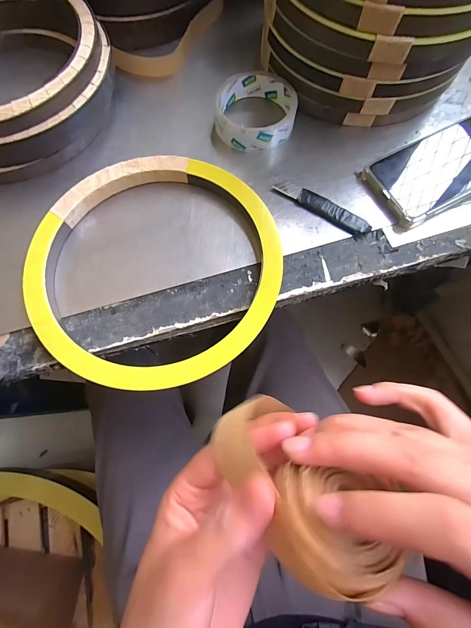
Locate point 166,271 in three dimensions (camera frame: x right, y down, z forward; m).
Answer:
(-0.066, -0.040, 0.278)

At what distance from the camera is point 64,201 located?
0.912 feet

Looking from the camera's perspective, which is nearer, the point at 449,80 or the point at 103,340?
the point at 103,340

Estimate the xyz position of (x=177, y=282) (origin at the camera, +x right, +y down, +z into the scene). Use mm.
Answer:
(-55, -30, 273)

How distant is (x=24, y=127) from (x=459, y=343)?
1.130 m

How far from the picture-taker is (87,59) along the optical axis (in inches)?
11.24

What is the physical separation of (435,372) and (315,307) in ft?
1.424

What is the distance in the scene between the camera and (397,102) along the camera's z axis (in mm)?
299

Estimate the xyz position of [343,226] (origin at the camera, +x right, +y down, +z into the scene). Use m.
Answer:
(0.106, -0.085, 0.284)

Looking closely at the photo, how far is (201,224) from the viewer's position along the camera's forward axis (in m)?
0.294

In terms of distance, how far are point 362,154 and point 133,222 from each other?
25.6 cm

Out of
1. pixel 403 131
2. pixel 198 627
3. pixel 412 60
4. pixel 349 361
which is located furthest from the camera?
pixel 349 361

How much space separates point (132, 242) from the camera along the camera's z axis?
0.955ft

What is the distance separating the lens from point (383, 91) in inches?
11.20

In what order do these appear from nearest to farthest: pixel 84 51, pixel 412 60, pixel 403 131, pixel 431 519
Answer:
pixel 431 519, pixel 412 60, pixel 84 51, pixel 403 131

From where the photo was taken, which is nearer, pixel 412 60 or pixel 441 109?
pixel 412 60

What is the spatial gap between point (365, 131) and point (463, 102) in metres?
0.122

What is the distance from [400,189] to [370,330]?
0.479 meters

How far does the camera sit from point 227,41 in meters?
0.420

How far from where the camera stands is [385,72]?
0.268m

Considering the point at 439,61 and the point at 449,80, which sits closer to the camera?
the point at 439,61

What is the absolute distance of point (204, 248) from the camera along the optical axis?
11.21 inches

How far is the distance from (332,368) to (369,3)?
90.4cm
